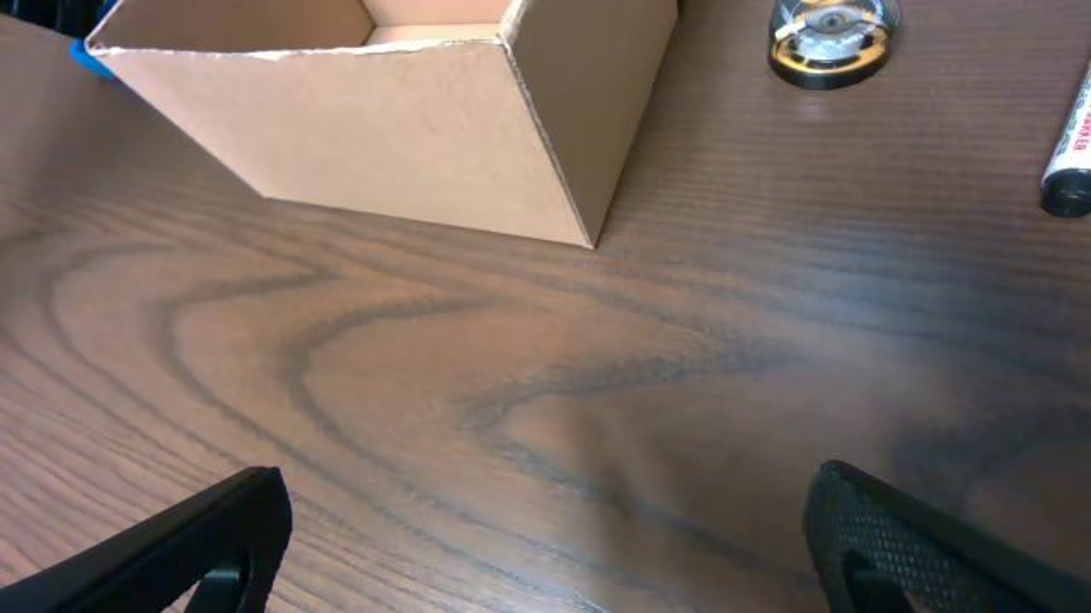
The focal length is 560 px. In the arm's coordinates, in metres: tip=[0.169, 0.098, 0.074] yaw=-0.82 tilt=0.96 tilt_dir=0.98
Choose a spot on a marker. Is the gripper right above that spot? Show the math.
Marker: pixel (1066, 181)
Where the gripper would land: (629, 549)
Offset right in the image ≈ 0.142 m
Offset up in the image ≈ 0.098 m
Image right, in the arm's axes = (cos(yaw), sin(yaw)) = (cos(-0.82), sin(-0.82)) = (0.682, -0.731)
Image up, in the arm's axes = (-sin(yaw), cos(yaw)) = (0.731, 0.682)
Move = offset right * image right + offset up * image up = 0.142 * (0.682, -0.731) + 0.098 * (0.731, 0.682) = (0.168, -0.037) m
Goal = tip + move = (0.169, 0.098) + (0.168, -0.037) = (0.337, 0.061) m
Length of the move = sqrt(0.168^2 + (-0.037)^2) = 0.172 m
Lined up (within 0.02 m)? 0.172 >= 0.02, so no
